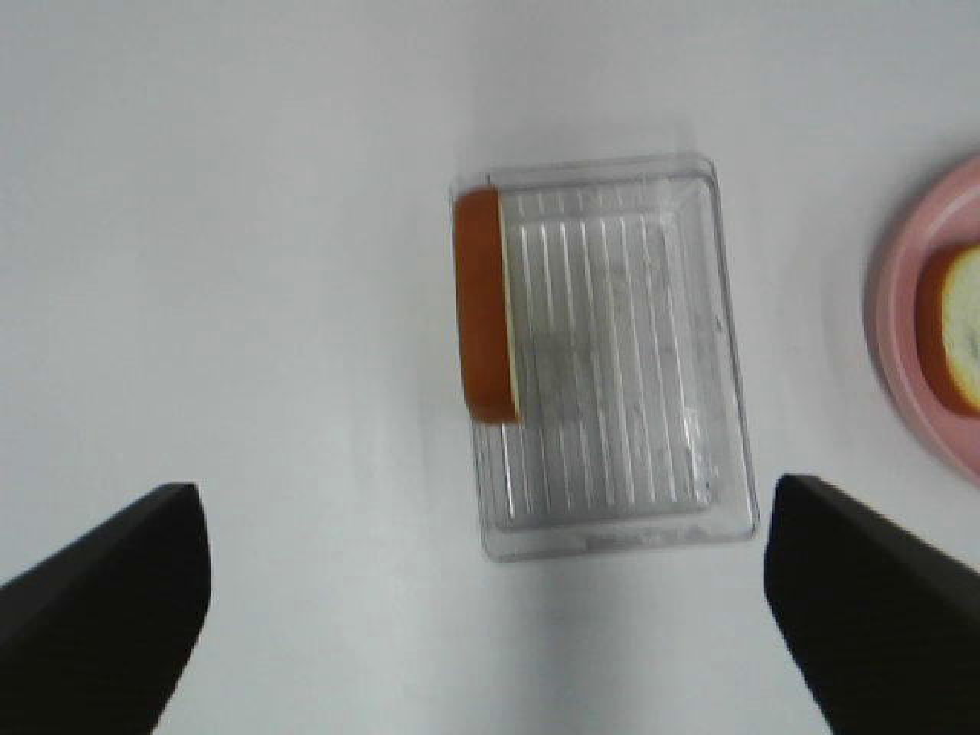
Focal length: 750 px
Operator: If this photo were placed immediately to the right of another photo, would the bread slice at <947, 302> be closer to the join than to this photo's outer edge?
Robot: no
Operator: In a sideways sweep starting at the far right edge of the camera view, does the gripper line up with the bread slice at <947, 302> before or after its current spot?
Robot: before
